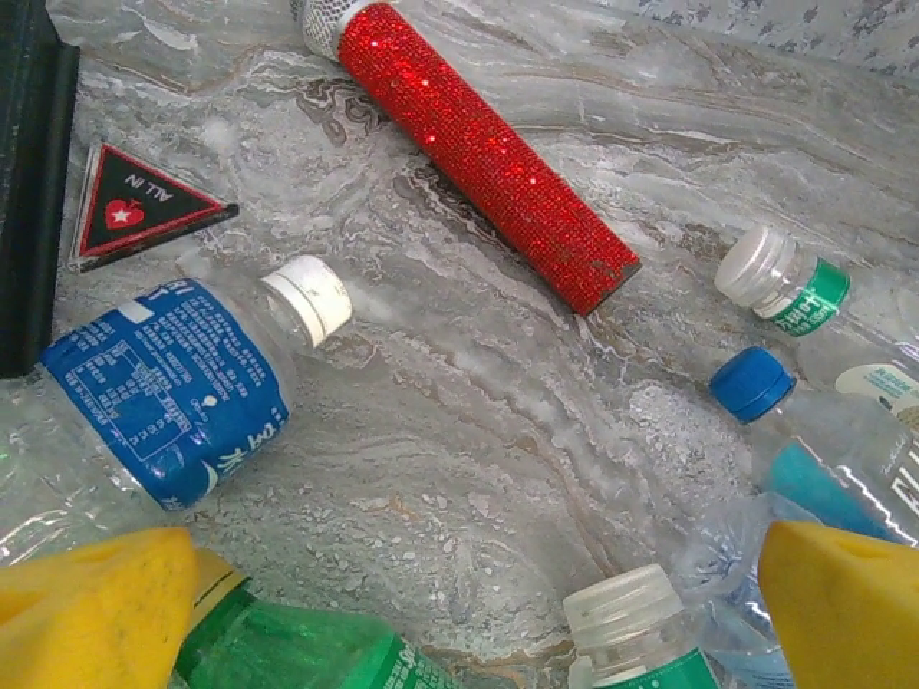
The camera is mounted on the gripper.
**Question:** If the camera rolled a full turn around its lens axis, which side of the image would the triangular badge be on, right or left?
**Answer:** left

**Question:** If the photo were cut vertically halfway between the green bottle at [289, 646] and the triangular badge, would the triangular badge be on the right or left piece?
**Answer:** left

**Question:** Moving the blue-labelled bottle at [160, 388] and the triangular badge only sideways so that one eclipses the other as seen from the camera, which gets eclipsed, the blue-labelled bottle at [160, 388] or the triangular badge?
**Answer:** the triangular badge

**Question:** By the rule that equal-sized things look smaller with distance, which of two equal-sized objects at these positions would seem largest, the triangular badge or the blue-labelled bottle at [160, 388]?
**Answer:** the blue-labelled bottle

